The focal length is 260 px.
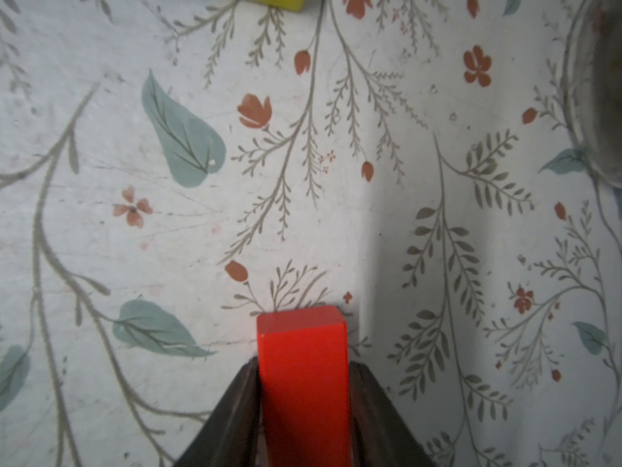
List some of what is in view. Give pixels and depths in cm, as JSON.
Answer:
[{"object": "red block", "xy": [302, 388], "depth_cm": 8.5}]

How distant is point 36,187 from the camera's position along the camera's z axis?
0.075m

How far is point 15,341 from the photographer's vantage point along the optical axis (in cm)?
7.7

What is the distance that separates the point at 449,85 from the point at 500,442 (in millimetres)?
167

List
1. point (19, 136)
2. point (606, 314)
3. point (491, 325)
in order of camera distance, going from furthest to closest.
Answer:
point (606, 314) → point (491, 325) → point (19, 136)

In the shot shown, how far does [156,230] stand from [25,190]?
3.6cm

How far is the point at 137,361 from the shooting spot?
0.284 feet

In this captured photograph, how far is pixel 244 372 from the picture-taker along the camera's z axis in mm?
86

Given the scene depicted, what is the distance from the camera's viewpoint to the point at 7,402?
0.077m

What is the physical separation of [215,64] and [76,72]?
40 millimetres

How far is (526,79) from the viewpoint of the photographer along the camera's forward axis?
124 millimetres

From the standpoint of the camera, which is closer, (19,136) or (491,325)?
(19,136)

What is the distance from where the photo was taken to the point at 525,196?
0.425 feet

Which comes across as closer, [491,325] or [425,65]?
[425,65]

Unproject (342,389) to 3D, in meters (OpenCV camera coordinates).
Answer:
(0.010, 0.048, 0.087)

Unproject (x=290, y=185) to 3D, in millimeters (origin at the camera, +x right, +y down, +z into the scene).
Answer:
(-7, -16, 96)

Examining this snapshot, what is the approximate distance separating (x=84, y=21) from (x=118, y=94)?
2.0 cm

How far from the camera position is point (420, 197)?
4.42 inches
